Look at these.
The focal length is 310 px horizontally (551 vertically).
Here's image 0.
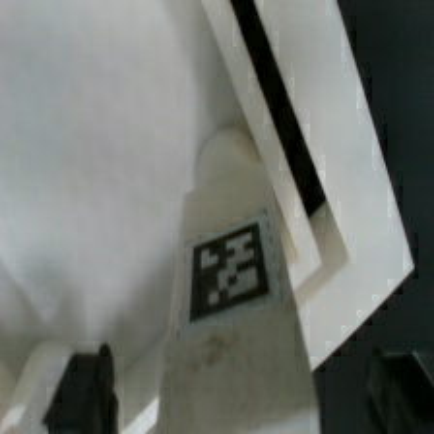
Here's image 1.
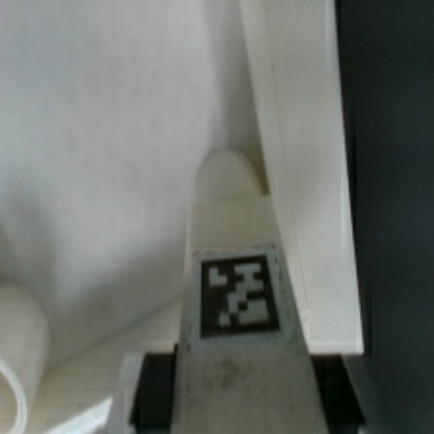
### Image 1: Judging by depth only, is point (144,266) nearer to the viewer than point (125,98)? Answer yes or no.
no

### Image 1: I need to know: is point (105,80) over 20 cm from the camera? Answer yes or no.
no

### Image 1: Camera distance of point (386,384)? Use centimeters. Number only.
17.2

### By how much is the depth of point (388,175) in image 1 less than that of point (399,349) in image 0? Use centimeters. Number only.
2.9

